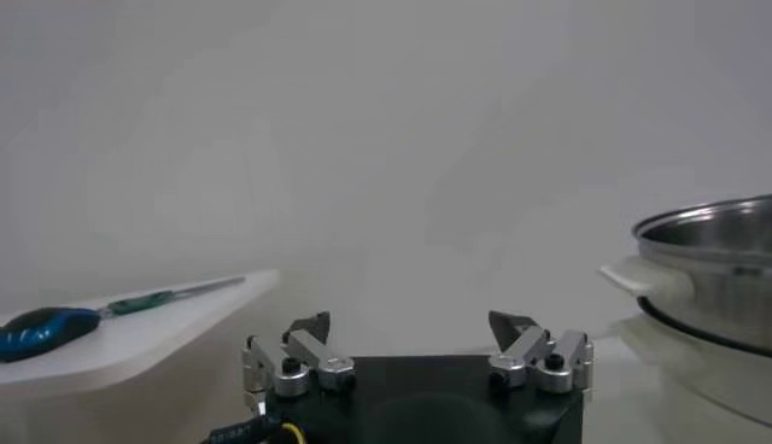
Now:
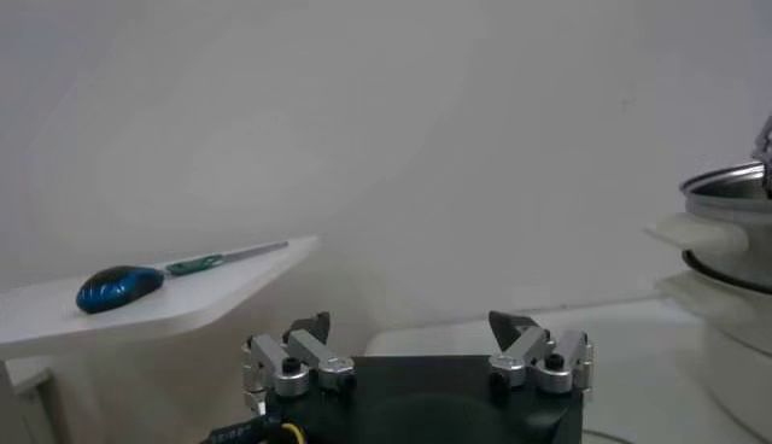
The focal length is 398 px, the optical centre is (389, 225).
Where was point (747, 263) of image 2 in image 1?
[695, 310]
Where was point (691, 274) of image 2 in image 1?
[644, 317]
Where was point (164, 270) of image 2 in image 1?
[104, 309]
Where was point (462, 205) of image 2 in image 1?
[426, 240]
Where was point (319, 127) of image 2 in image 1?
[281, 159]
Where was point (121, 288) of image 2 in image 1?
[44, 333]
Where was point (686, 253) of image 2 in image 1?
[641, 300]
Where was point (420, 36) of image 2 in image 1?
[384, 73]
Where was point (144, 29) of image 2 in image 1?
[102, 56]
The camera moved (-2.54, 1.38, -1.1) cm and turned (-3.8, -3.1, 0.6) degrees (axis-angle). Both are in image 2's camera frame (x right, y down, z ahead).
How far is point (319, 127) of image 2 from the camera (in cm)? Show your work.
In image 1: (281, 159)
Lens distortion: small
Without the rotation = (281, 159) rotated by (3.8, 3.1, -0.6) degrees = (302, 134)
Parallax in x = 302 - 319 = -17 px
Pixels from centre = 302 - 389 = -87 px
Depth = (focal length × move right - pixels from centre × move ahead) / parallax = (398 × (-2.54) - (-87) × (-1.1)) / (-17) = (-1010.92 - 95.7) / (-17) = -1106.62 / (-17) = 65.1 cm
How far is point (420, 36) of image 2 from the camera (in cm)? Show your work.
In image 1: (384, 73)
Lens distortion: small
Without the rotation = (384, 73) rotated by (3.8, 3.1, -0.6) degrees = (404, 42)
Parallax in x = 404 - 420 = -16 px
Pixels from centre = 404 - 389 = 15 px
Depth = (focal length × move right - pixels from centre × move ahead) / parallax = (398 × (-2.54) - 15 × (-1.1)) / (-16) = (-1010.92 - (-16.5)) / (-16) = -994.42 / (-16) = 62.2 cm
